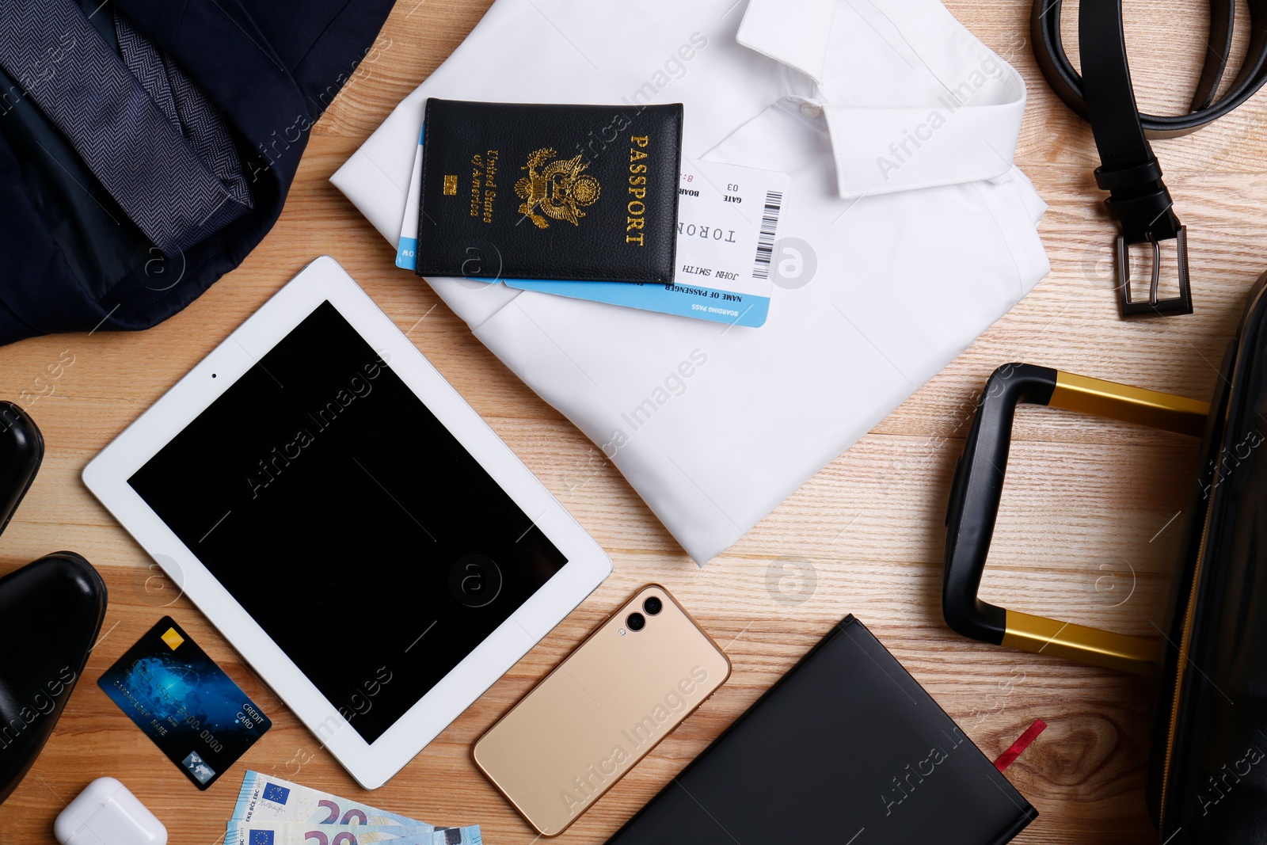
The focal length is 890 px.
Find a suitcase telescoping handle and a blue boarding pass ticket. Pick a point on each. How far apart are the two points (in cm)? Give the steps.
Suitcase telescoping handle: at (990, 488), depth ~ 49.2 cm
Blue boarding pass ticket: at (701, 257), depth ~ 47.9 cm
Gap in the image plane ~ 20.3 cm
Depth gap = 49.2 - 47.9 = 1.3 cm
Straight-line distance = sqrt(gap in the image plane**2 + depth gap**2) = sqrt(20.3**2 + 1.3**2) = 20.3 cm
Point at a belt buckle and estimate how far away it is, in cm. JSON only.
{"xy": [1152, 289], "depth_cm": 51.7}
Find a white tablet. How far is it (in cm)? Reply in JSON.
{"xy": [346, 523], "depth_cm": 49.7}
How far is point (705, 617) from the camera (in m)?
0.525
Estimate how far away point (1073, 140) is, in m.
0.531
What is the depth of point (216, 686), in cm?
50.9
